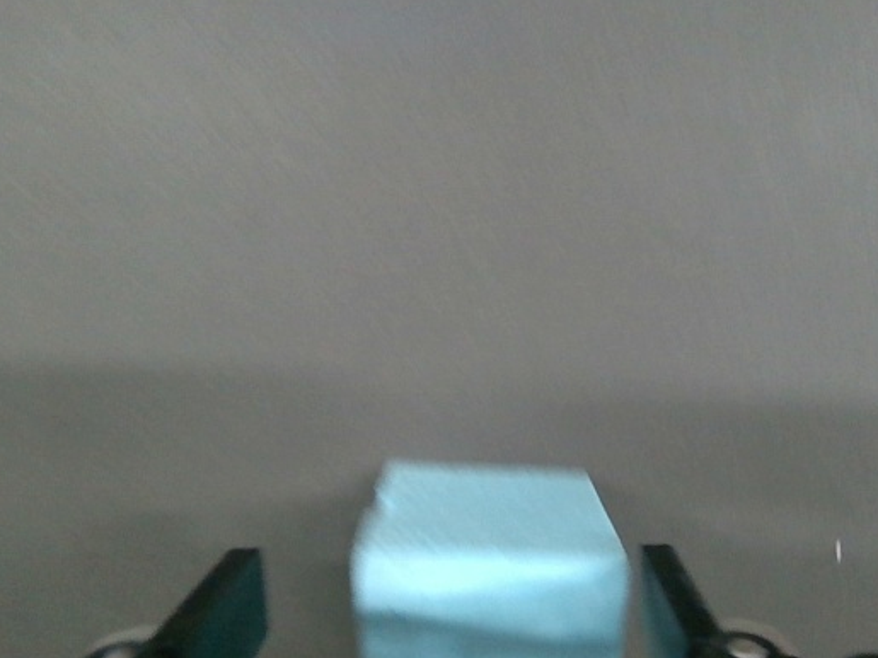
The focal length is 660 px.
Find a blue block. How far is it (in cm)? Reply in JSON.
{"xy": [488, 599], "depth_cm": 14.2}
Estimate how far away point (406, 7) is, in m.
0.173
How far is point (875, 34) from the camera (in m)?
0.175
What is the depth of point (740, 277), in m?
0.182
